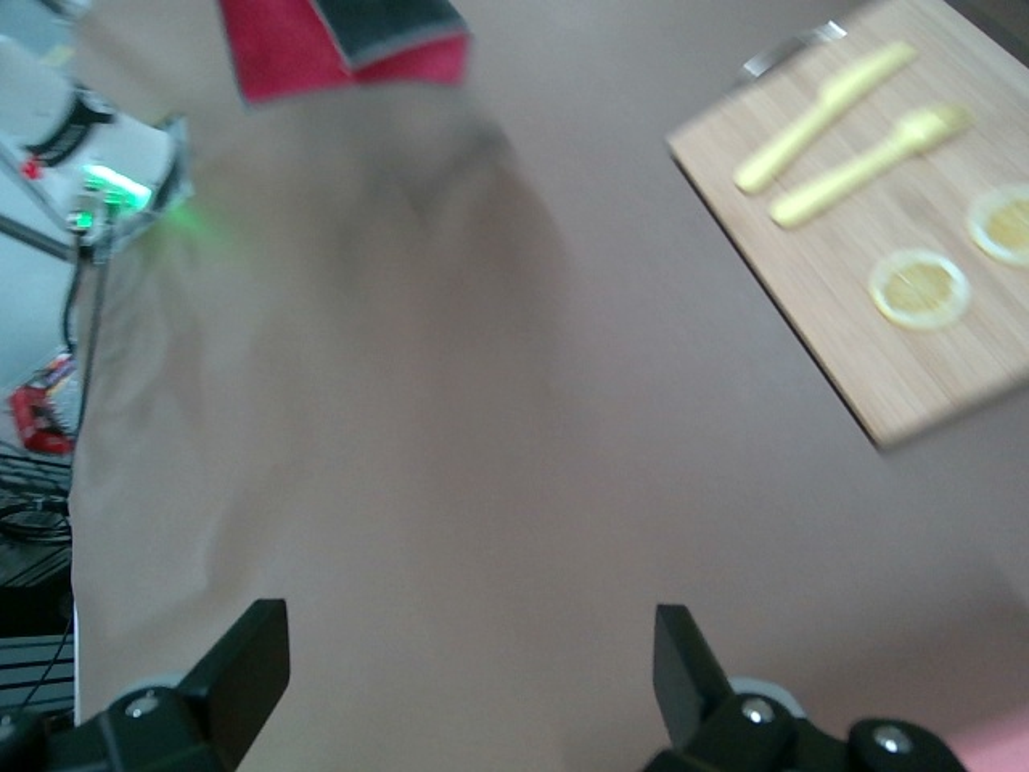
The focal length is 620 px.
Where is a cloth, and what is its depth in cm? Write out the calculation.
Pixel: (306, 47)
Edges: (230, 52), (467, 52)
Apparent span = 467 - 230 = 237 px
Physical span ≈ 20.6 cm
Depth = focal length * physical span / apparent span = 620 * 20.6 / 237 = 53.9 cm
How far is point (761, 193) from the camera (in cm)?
53.7
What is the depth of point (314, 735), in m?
0.571
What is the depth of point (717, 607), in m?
0.462
